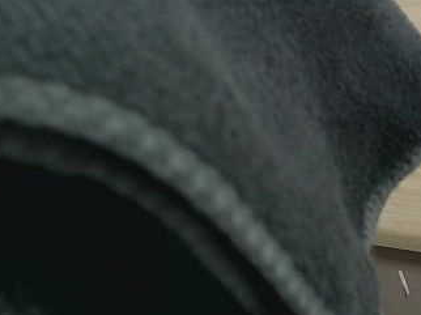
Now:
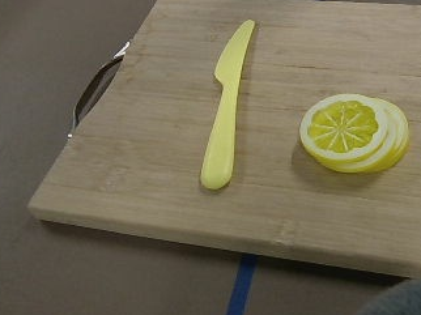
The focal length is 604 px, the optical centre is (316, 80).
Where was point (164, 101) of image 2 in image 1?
hidden
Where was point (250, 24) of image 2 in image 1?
out of view
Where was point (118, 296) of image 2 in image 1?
hidden
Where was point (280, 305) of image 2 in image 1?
hidden
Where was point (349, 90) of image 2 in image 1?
hidden
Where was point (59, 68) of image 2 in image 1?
hidden
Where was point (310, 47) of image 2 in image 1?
hidden
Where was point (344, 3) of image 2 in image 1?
out of view
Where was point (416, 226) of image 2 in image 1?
out of view
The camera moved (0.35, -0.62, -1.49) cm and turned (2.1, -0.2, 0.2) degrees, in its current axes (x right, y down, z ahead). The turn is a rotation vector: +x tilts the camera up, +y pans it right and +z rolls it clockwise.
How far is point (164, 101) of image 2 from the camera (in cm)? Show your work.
In image 1: hidden, so can't triangulate
Estimated depth ≈ 46.7 cm
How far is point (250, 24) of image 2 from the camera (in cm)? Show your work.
In image 1: out of view, so can't triangulate
Estimated depth ≈ 51.6 cm
